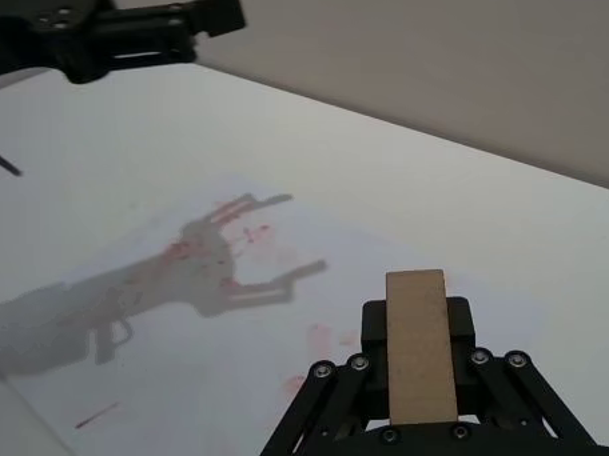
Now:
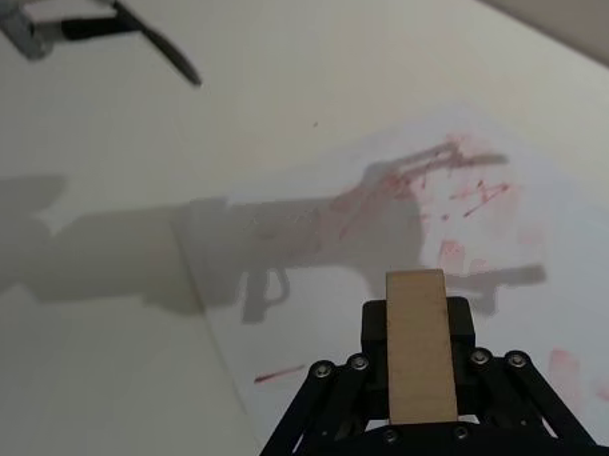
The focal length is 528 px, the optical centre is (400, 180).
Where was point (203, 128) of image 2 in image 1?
[24, 232]
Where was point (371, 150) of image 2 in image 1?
[184, 210]
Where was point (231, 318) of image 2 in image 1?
[82, 365]
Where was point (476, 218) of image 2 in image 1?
[274, 236]
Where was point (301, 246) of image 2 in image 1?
[136, 296]
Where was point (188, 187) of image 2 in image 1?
[20, 283]
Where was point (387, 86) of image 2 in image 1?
[189, 159]
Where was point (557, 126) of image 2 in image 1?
[326, 158]
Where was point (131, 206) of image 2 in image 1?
out of view
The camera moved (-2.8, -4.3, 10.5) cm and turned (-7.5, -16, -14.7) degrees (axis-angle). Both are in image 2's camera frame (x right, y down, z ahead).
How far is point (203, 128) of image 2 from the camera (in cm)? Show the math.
Same point in image 1: (24, 232)
Lens distortion: small
With the camera's turn undone = (24, 232) rotated by (7.5, 16, 14.7) degrees = (218, 94)
Parallax in y = 94 - 128 = -34 px
Pixels from centre = 94 - 180 = -86 px
Depth = (focal length · move down - pixels from centre · move ahead) / parallax = (528 · (-4.3) - (-86) · 10.5) / (-34) = (-2270.4 - (-903)) / (-34) = -1367.4 / (-34) = 40.2 cm
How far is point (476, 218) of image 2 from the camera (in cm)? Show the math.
Same point in image 1: (274, 236)
Lens distortion: small
With the camera's turn undone = (274, 236) rotated by (7.5, 16, 14.7) degrees = (422, 152)
Parallax in y = 152 - 218 = -66 px
Pixels from centre = 152 - 180 = -28 px
Depth = (focal length · move down - pixels from centre · move ahead) / parallax = (528 · (-4.3) - (-28) · 10.5) / (-66) = (-2270.4 - (-294)) / (-66) = -1976.4 / (-66) = 29.9 cm
